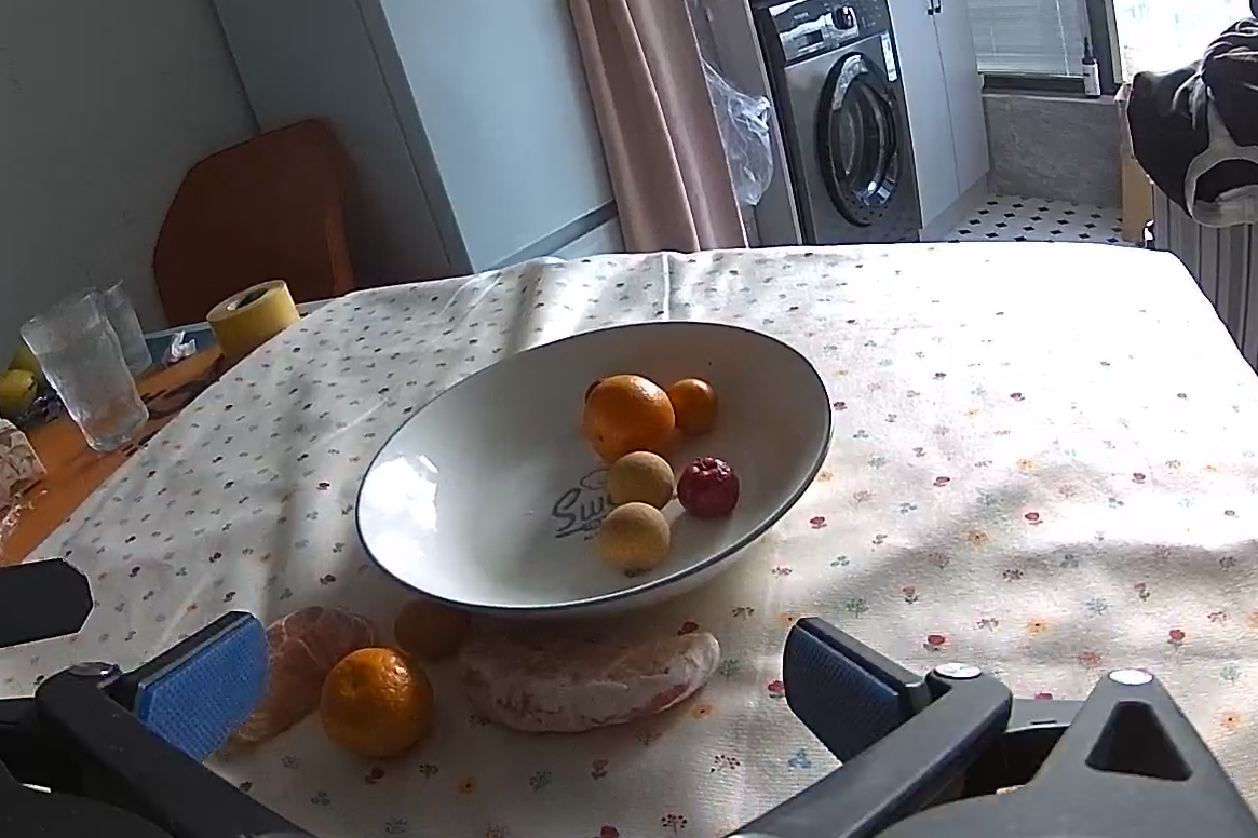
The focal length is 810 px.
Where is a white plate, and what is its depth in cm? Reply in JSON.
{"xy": [456, 472], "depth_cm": 38.5}
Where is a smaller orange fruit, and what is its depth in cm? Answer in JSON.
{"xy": [431, 629], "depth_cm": 29.8}
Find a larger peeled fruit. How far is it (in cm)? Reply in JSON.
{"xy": [591, 679], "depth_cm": 24.5}
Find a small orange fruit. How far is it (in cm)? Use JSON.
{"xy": [693, 404], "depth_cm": 36.3}
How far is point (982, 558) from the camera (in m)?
0.257
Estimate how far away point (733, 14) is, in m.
1.465
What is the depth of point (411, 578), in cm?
29.7
